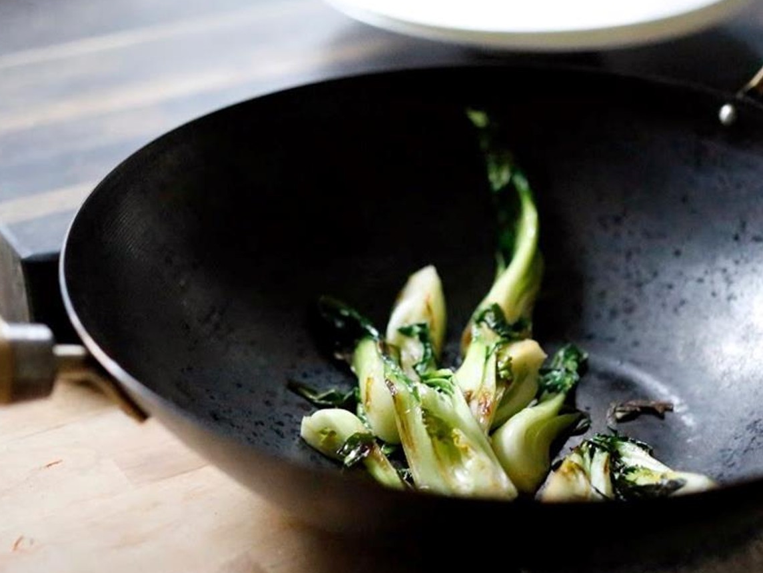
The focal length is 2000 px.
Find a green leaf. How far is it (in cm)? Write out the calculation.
Location: (325, 397)
Edges: (288, 388), (356, 403)
Apparent size = √((356 − 288)² + (403 − 388)²) = 70 px
True size ≈ 2.7 cm
Distance = focal length × true size / apparent size = 2000 × 2.7 / 70 = 77.1 cm
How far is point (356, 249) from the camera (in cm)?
86.8
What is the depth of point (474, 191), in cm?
88.7
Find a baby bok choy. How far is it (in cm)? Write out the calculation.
Location: (510, 238)
Edges: (486, 114), (521, 337)
Apparent size = √((521 − 486)² + (337 − 114)²) = 226 px
True size ≈ 9.7 cm
Distance = focal length × true size / apparent size = 2000 × 9.7 / 226 = 85.8 cm
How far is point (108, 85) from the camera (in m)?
0.974
